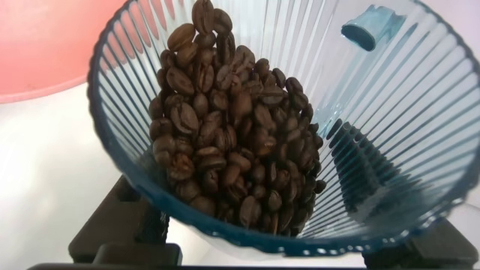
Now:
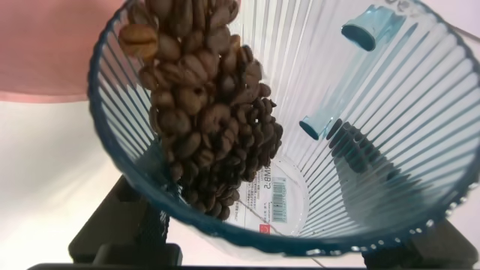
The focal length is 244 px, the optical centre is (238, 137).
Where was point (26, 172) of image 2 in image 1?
[74, 202]
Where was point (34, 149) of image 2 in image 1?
[74, 179]
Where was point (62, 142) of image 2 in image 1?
[98, 169]
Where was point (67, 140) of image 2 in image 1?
[102, 166]
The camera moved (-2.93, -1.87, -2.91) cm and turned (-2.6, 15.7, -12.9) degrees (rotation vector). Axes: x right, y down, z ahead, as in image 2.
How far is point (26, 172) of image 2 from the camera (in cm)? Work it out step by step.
In image 1: (74, 202)
Lens distortion: small
With the camera's turn undone = (74, 202) rotated by (2.6, -15.7, 12.9) degrees = (-60, 150)
Parallax in x = -60 - 26 = -86 px
Pixels from centre = -60 - 238 = -298 px
Depth = (focal length * move right - pixels from centre * move ahead) / parallax = (244 * (-2.93) - (-298) * (-2.91)) / (-86) = (-714.92 - 867.18) / (-86) = -1582.1 / (-86) = 18.4 cm
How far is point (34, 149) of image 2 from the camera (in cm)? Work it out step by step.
In image 1: (74, 179)
Lens distortion: small
With the camera's turn undone = (74, 179) rotated by (2.6, -15.7, 12.9) degrees = (-53, 121)
Parallax in x = -53 - 34 = -87 px
Pixels from centre = -53 - 238 = -291 px
Depth = (focal length * move right - pixels from centre * move ahead) / parallax = (244 * (-2.93) - (-291) * (-2.91)) / (-87) = (-714.92 - 846.81) / (-87) = -1561.73 / (-87) = 18.0 cm
